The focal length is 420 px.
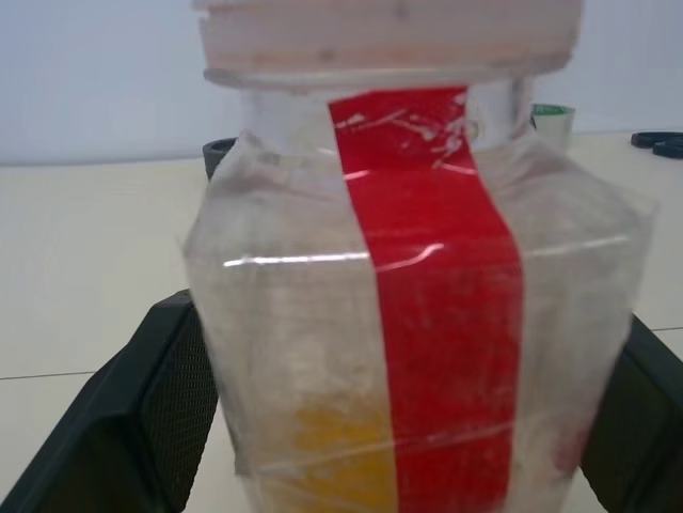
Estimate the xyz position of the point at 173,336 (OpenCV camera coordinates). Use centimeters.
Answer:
(-2.7, 1.3, 6.7)

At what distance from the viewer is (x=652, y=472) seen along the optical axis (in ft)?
0.205

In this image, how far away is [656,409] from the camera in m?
0.062

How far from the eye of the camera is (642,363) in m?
0.066

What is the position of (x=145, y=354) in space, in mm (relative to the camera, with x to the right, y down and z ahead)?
(-30, 15, 65)

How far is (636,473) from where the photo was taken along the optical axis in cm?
6.5

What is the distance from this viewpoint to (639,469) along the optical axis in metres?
0.064

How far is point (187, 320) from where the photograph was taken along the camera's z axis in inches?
2.79

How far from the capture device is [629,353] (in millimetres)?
69

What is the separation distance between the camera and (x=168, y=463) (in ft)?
0.209

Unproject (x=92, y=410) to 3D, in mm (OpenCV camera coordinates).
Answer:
(-35, 21, 57)

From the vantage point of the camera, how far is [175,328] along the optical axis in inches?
2.70
